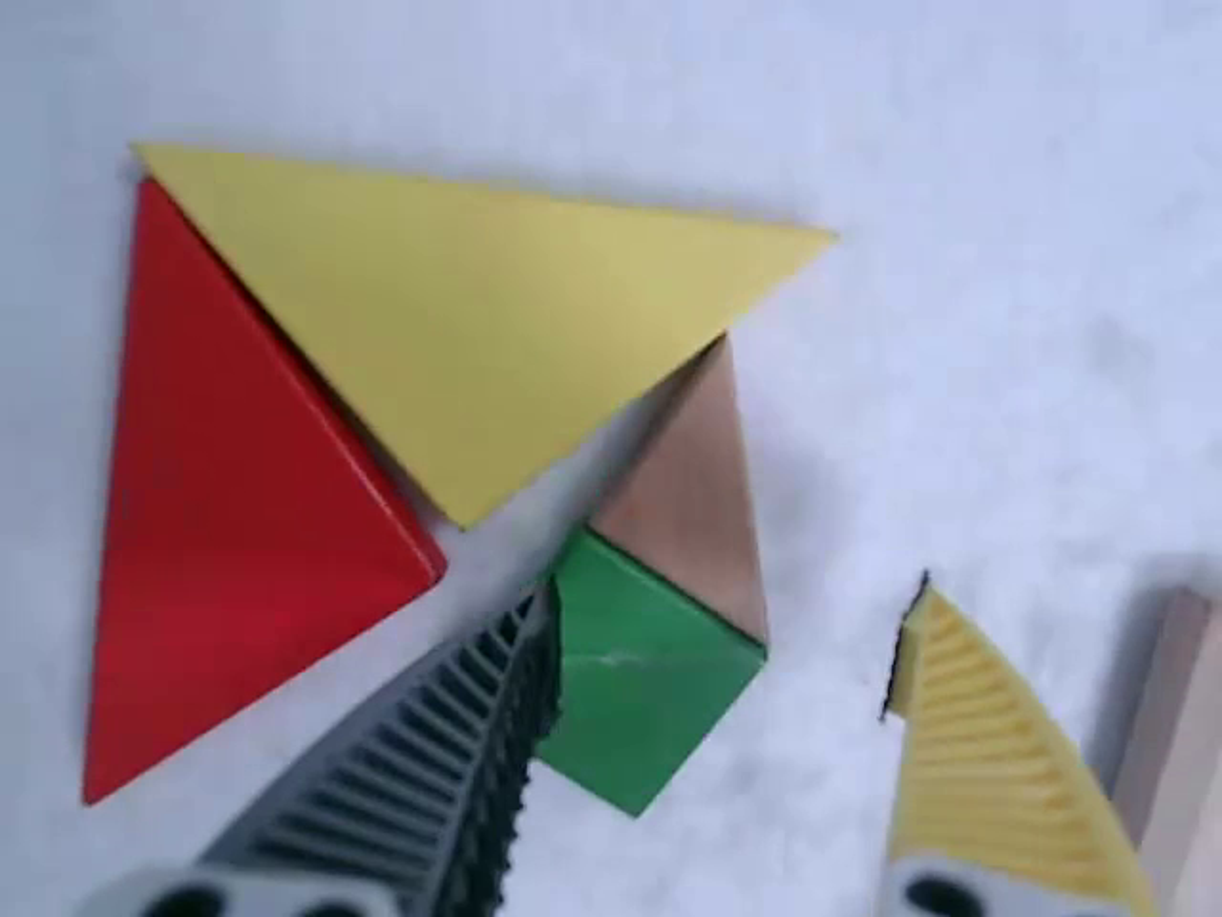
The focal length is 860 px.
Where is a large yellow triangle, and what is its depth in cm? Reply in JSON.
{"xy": [461, 325], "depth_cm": 12.1}
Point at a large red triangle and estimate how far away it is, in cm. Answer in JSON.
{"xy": [231, 497], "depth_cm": 12.5}
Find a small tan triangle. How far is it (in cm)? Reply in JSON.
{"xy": [686, 493], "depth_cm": 12.5}
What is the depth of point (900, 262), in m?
0.130
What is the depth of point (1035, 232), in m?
0.130
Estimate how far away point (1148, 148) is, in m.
0.128
